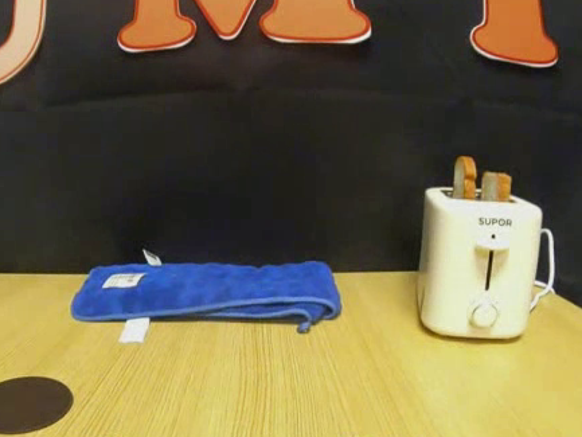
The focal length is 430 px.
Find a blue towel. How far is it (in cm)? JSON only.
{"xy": [131, 289], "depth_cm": 56.8}
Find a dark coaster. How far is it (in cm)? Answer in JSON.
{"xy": [23, 404], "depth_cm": 32.3}
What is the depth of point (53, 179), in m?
0.680
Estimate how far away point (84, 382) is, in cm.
37.2
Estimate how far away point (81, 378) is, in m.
0.380
